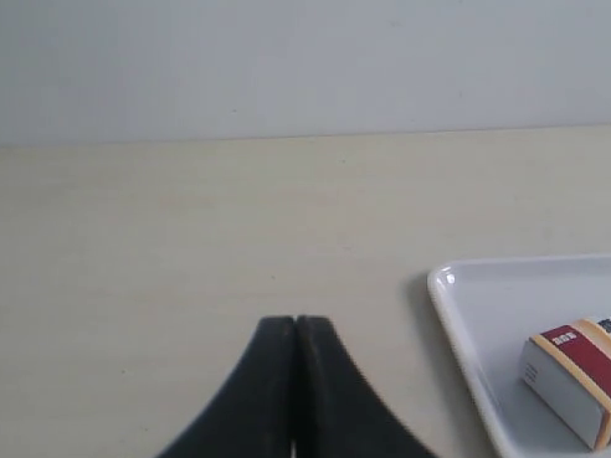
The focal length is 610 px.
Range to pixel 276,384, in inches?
3.5 in.

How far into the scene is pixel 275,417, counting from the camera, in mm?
82 mm.

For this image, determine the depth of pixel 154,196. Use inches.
22.2 in.

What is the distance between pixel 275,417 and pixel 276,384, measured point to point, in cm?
0.9 cm.

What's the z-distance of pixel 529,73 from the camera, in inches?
26.1 in.

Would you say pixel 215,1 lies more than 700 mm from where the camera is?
No.

